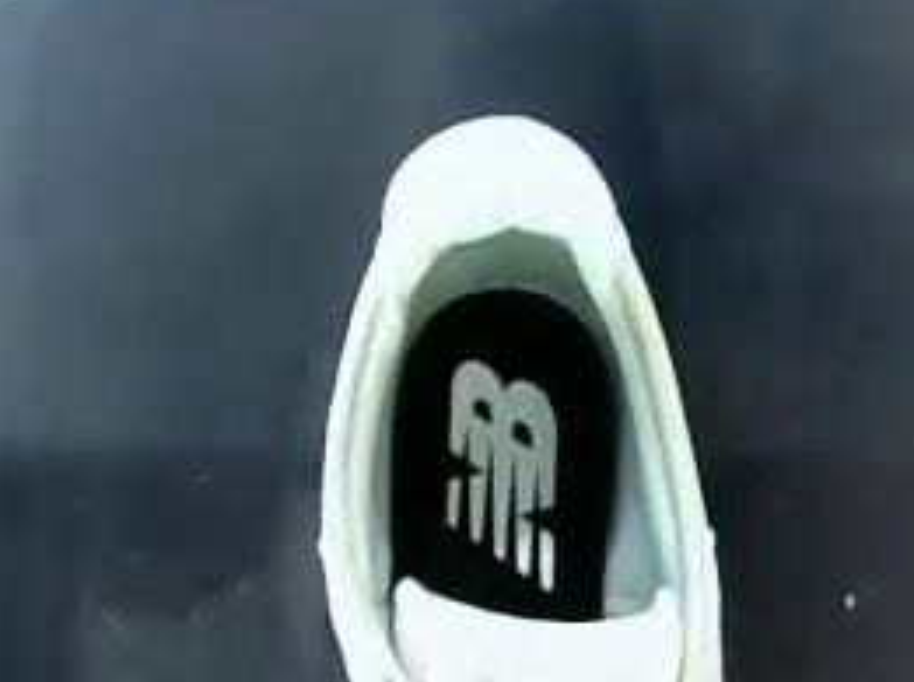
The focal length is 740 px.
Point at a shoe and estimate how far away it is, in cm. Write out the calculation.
Pixel: (485, 508)
Edge pixels: (350, 681), (717, 604)
Apparent size = √((717 - 350)² + (681 - 604)²) = 375 px
Actual size ≈ 7.4 cm
Depth = focal length · actual size / apparent size = 740 · 7.4 / 375 = 14.6 cm
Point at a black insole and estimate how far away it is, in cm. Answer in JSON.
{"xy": [506, 414], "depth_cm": 16.4}
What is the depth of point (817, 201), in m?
0.273
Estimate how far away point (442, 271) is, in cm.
15.1
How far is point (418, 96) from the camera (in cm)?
28.5
